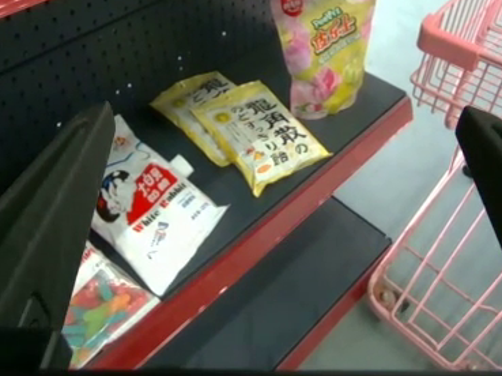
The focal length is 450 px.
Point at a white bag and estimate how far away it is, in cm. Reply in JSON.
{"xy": [157, 215], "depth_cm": 53.3}
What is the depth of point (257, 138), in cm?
62.8
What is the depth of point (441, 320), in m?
0.90
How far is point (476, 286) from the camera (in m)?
0.95
